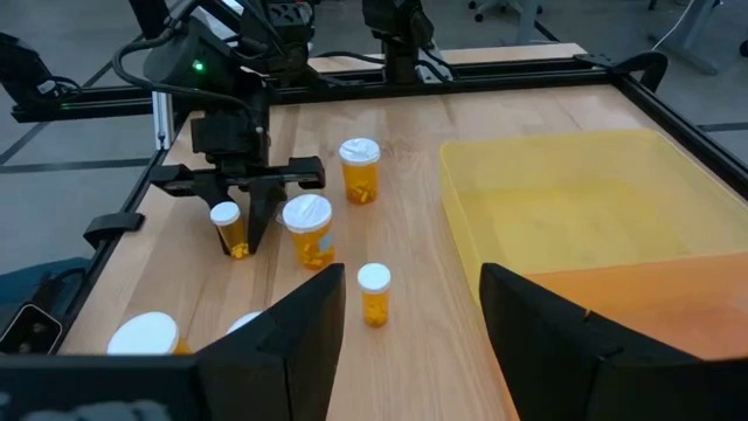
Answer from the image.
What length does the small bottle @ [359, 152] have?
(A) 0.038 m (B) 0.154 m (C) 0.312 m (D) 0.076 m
D
